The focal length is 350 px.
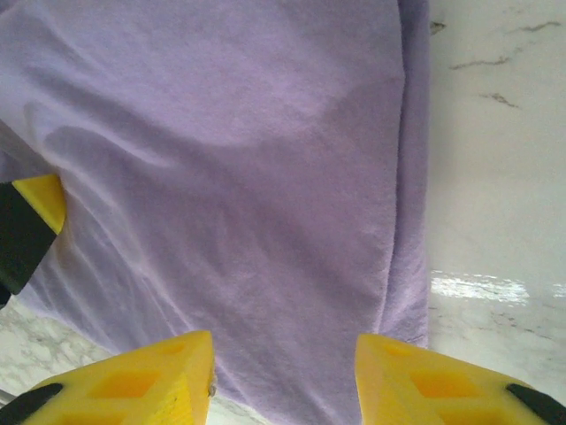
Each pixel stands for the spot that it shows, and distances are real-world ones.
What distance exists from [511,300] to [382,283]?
49 millimetres

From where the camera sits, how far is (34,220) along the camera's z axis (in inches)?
7.38

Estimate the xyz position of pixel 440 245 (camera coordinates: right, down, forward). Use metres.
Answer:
(0.062, 0.012, 0.136)

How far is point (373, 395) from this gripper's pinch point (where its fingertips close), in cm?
2.6

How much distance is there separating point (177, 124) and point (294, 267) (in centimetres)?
9.1

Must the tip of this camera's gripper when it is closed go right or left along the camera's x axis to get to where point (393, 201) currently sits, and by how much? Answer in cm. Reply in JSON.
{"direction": "right", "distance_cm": 4.3}

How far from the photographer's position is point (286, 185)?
0.157 meters

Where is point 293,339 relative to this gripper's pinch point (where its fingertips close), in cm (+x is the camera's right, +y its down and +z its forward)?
(0.5, 2.9, 9.0)

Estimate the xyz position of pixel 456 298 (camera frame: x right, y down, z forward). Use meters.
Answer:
(0.071, 0.034, 0.141)

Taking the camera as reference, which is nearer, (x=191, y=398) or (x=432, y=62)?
(x=191, y=398)

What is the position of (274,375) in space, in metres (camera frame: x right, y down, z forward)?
(-0.005, 0.090, 0.194)

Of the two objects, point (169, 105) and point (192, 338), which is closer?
point (192, 338)

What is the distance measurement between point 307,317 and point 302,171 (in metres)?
0.075

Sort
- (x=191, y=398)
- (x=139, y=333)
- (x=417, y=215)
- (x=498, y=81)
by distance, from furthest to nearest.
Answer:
(x=139, y=333) > (x=417, y=215) > (x=498, y=81) > (x=191, y=398)

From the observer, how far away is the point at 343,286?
0.162 metres

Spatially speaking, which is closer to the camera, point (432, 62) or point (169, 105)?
point (432, 62)

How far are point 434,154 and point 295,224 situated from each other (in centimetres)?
6.6

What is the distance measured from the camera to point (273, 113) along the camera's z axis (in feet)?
0.485

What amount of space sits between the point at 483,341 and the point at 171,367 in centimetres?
12.9

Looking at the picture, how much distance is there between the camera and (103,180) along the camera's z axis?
0.647 feet

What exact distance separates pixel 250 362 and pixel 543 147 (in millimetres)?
168

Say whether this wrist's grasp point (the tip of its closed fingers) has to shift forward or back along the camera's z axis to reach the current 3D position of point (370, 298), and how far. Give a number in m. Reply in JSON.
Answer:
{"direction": "forward", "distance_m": 0.065}

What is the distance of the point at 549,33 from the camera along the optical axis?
101 millimetres

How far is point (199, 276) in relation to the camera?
0.192 metres

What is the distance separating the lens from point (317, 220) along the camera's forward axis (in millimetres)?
156

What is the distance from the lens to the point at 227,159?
166 mm

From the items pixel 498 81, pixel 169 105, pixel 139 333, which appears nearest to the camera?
pixel 498 81
